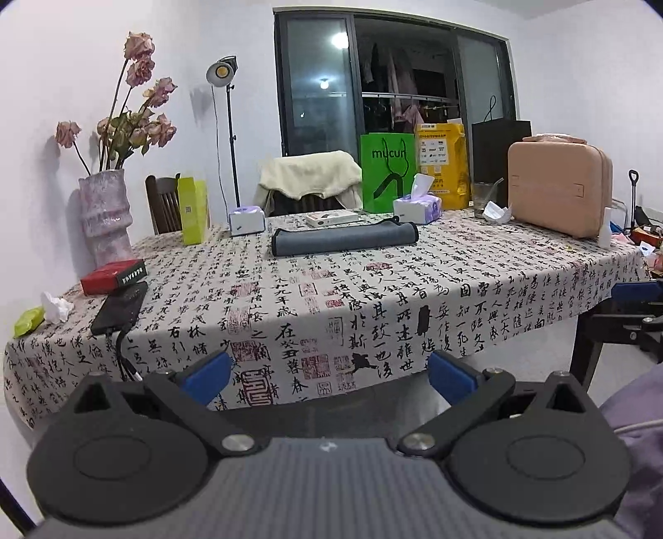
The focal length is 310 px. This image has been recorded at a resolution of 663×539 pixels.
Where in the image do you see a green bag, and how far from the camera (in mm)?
(387, 178), 991 mm

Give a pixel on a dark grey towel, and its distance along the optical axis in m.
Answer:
[343,239], 0.605 m

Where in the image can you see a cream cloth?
[311,178]

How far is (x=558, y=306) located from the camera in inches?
18.09

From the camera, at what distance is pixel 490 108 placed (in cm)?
248.8

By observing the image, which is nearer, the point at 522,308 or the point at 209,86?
the point at 522,308

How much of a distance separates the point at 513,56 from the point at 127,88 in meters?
3.449

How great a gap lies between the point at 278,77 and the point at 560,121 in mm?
2991

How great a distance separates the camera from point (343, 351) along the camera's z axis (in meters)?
0.394

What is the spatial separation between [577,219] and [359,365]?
0.644 meters

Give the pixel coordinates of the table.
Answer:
[373,299]

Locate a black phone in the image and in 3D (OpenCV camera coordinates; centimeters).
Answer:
(120, 307), at (-32.0, 4.7, 39.4)

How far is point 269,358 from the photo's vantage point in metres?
0.379

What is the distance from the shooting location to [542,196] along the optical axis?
0.667 meters

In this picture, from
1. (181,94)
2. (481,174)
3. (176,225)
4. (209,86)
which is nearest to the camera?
(481,174)

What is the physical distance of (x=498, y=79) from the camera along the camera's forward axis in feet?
7.839

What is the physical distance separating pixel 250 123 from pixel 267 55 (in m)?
0.611

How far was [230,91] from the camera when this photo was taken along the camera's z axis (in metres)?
1.915

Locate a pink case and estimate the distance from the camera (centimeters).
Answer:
(559, 191), 60.6 centimeters

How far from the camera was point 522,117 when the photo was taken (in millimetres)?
2459

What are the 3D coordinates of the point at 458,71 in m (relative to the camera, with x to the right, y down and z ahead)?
(1.231, -1.967, 2.309)

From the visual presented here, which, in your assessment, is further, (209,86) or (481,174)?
(209,86)

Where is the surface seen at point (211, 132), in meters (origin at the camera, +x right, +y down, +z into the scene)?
(-0.837, -1.016, 1.900)
